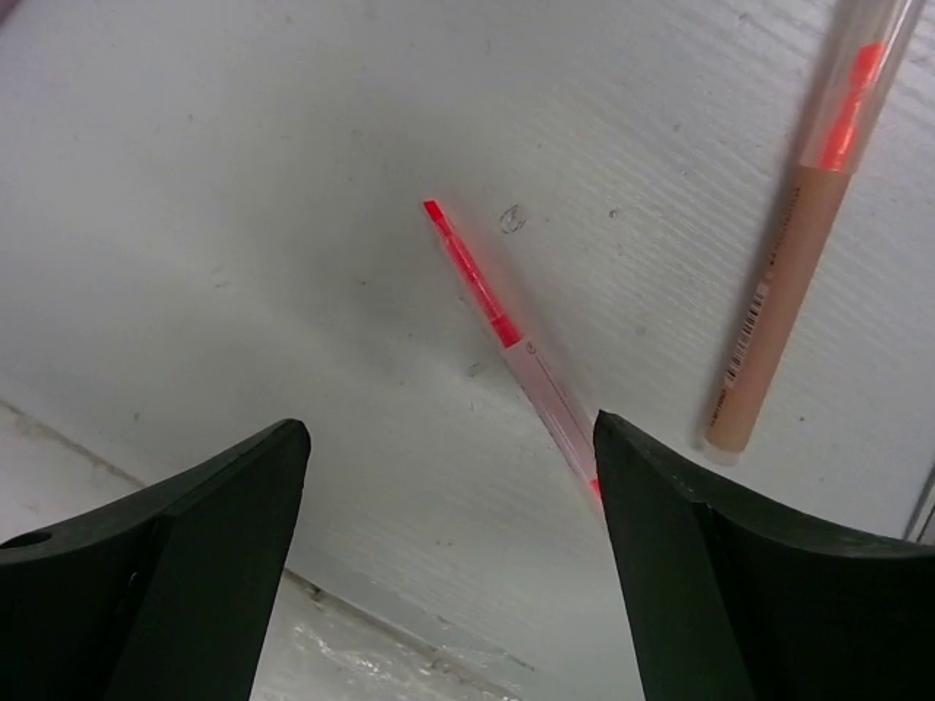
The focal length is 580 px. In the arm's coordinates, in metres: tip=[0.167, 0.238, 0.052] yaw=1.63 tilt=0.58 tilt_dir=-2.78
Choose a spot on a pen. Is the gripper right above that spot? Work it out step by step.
Pen: at (878, 29)
Going straight down, the gripper lands at: (471, 387)
Offset right in the picture ≈ 0.092 m
Offset up in the picture ≈ 0.091 m
Picture right, in the arm's axes = (cos(yaw), sin(yaw)) = (cos(1.63), sin(1.63)) = (-0.059, 0.998)
Picture up, in the arm's axes = (-sin(yaw), cos(yaw)) = (-0.998, -0.059)
Move = offset right × picture right + offset up × picture up = 0.092 × (-0.059, 0.998) + 0.091 × (-0.998, -0.059) = (-0.096, 0.086) m
New position = tip + move = (0.167, 0.238) + (-0.096, 0.086) = (0.071, 0.324) m
Distance to move = √((-0.096)² + 0.086²) = 0.129 m
Lined up (within 0.02 m)? 0.129 ≥ 0.02, so no
